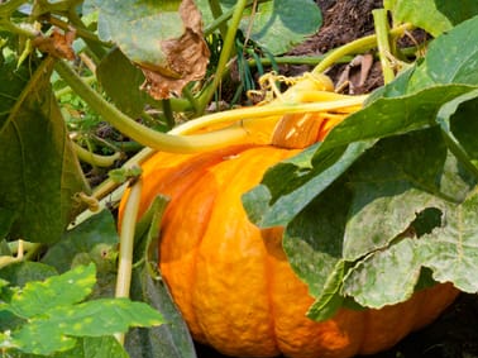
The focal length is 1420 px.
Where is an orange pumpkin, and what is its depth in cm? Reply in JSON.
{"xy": [256, 268], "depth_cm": 152.0}
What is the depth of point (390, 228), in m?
1.38
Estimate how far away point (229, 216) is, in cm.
154.0
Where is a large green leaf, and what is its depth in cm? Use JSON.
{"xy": [396, 110], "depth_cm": 131.0}
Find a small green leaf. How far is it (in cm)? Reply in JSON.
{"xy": [166, 339], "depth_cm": 153.5}
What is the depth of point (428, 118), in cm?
134.3
